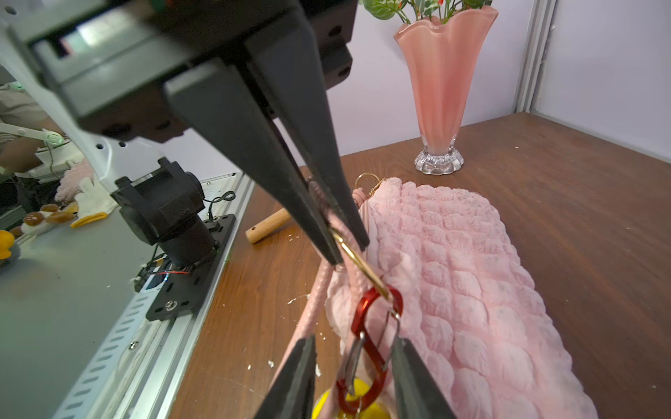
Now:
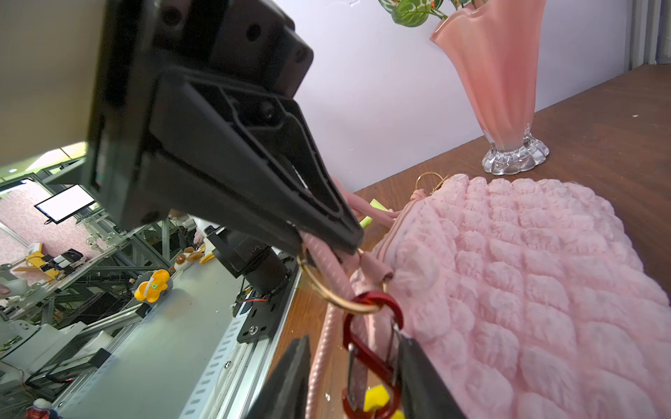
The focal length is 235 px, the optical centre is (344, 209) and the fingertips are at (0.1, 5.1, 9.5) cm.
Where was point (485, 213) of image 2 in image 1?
[418, 217]
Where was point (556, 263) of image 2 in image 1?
[471, 260]
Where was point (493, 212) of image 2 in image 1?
[424, 215]
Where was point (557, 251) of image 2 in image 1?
[471, 250]
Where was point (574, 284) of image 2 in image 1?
[484, 277]
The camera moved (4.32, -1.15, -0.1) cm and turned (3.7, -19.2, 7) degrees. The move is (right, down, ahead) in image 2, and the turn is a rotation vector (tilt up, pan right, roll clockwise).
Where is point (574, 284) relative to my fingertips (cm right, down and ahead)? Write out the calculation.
Match in image 1: (484, 277)
Lens distortion: small
With the camera's turn undone = (484, 277) rotated by (-3.7, 19.2, -7) degrees = (643, 291)
Shift in x = 643 − 574 = 69 px
Pixels from centre = 643 − 344 = 299 px
Depth = (focal length × move right − pixels from centre × move ahead) ÷ shift = (235 × 4.32 − 299 × (-0.1)) ÷ 69 = (1015.2 − (-29.9)) ÷ 69 = 1045.1 ÷ 69 = 15.1 cm
Right of the camera ≈ 14.8 cm
Down from the camera ≈ 4.5 cm
From the fingertips = (right, down, depth) − fingertips = (14.8, 4.5, 15.1) − (0.1, 5.1, 9.5) = (14.7, -0.6, 5.6) cm
If I closed now, would that point be between the fingertips? no
